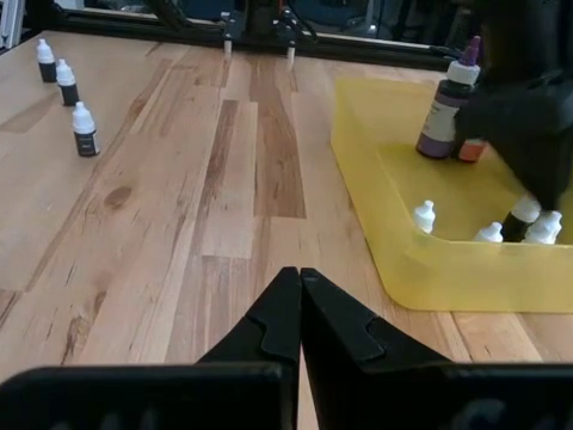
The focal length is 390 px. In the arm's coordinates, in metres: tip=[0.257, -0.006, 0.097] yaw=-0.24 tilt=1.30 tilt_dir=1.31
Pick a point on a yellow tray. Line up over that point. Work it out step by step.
Yellow tray: pixel (445, 274)
Where the gripper would land: below the image
Offset right in the image ≈ 0.109 m
Offset up in the image ≈ 0.086 m
Image right, in the arm's axes = (cos(yaw), sin(yaw)) = (cos(-0.24), sin(-0.24)) = (0.971, -0.238)
Image up, in the arm's axes = (-sin(yaw), cos(yaw)) = (0.238, 0.971)
Move = offset right * image right + offset up * image up = 0.109 * (0.971, -0.238) + 0.086 * (0.238, 0.971) = (0.126, 0.058) m
Target = tip + move = (0.257, -0.006) + (0.126, 0.058) = (0.383, 0.052) m
Length of the move = sqrt(0.126^2 + 0.058^2) = 0.139 m
Already lined up (within 0.02 m)? 0.139 >= 0.02, so no
